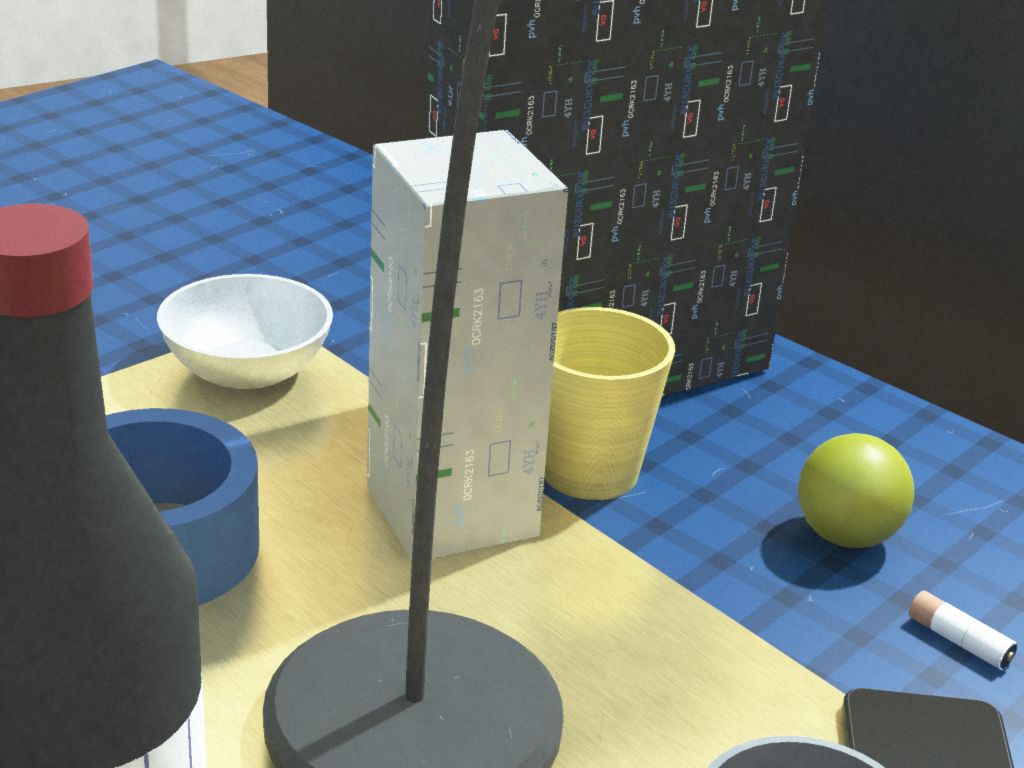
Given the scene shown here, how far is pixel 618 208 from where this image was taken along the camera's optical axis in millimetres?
873

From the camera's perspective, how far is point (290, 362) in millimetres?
913

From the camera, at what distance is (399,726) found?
2.255ft

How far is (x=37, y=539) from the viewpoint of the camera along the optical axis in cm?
44.7

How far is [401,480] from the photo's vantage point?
2.645ft

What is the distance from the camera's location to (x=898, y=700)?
2.408ft

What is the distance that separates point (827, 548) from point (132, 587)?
0.466 meters

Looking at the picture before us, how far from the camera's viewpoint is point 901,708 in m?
0.730

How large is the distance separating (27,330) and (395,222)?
13.47 inches

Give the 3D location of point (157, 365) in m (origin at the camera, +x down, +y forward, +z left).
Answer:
(-0.010, 0.954, 0.200)

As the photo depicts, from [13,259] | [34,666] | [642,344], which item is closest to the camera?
[13,259]

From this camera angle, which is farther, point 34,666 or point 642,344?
point 642,344

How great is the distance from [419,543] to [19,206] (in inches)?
10.41

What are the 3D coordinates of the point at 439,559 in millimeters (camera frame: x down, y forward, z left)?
(85, 815, 35)

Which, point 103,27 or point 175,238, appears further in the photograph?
point 103,27

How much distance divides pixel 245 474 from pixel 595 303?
0.723 feet

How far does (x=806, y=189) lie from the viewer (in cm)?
113.6
